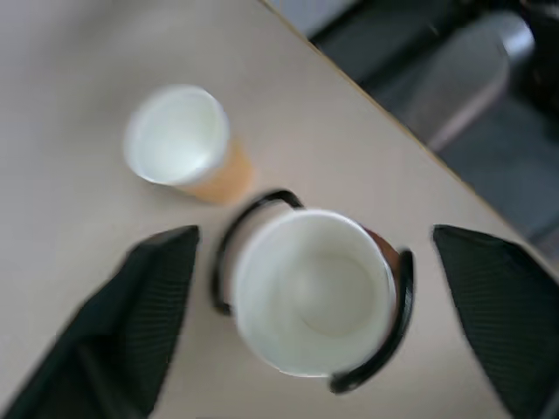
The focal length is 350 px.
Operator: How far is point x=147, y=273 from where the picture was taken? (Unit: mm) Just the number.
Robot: 68
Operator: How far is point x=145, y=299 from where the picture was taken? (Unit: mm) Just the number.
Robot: 66
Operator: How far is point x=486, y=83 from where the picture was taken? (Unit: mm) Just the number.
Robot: 365
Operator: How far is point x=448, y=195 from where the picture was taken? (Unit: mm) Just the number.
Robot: 254
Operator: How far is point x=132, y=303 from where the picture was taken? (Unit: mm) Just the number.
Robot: 62
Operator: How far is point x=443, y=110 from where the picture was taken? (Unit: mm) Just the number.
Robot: 420
